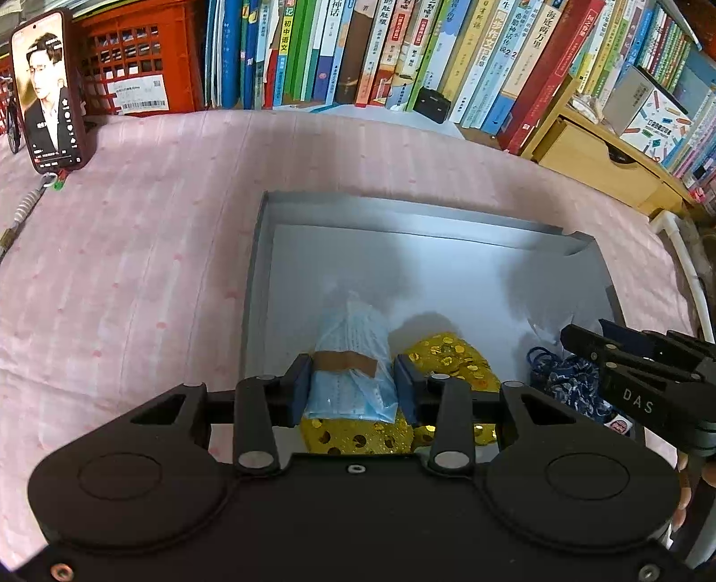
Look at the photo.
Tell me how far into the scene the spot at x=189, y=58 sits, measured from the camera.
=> 0.222 metres
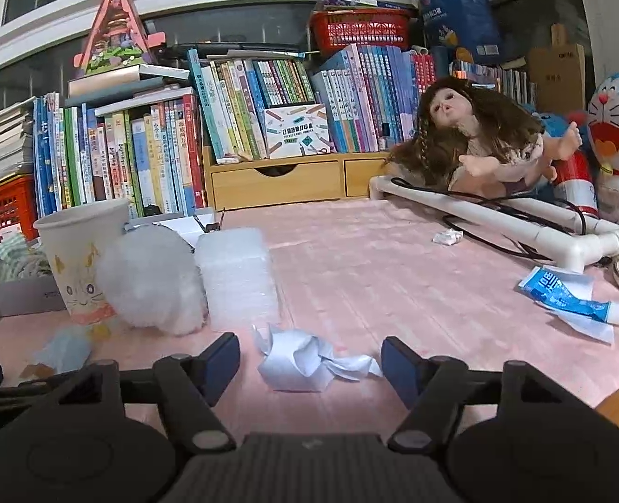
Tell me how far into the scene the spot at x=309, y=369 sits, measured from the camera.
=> 0.150 metres
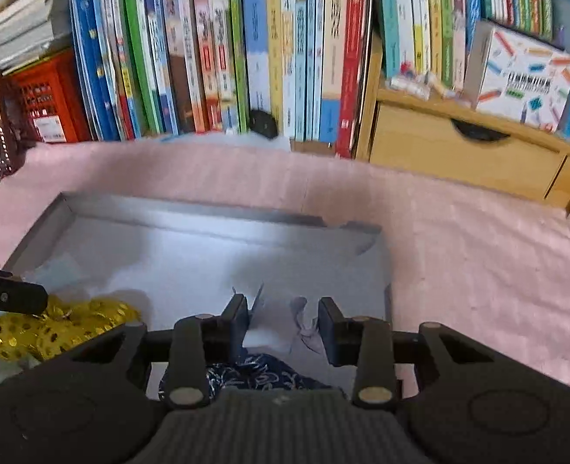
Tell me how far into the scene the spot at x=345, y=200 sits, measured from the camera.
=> 0.308 metres
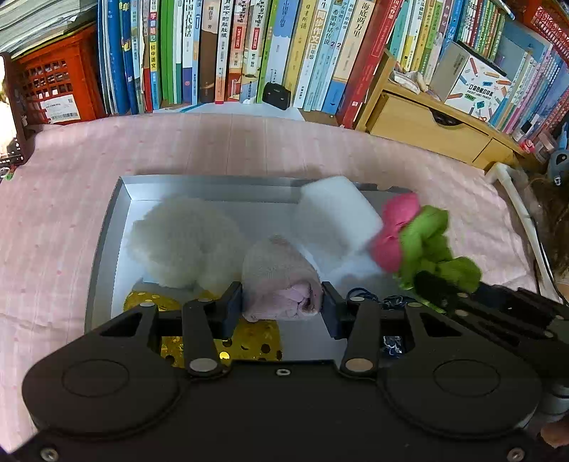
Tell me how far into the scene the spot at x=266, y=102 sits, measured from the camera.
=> 0.367 metres
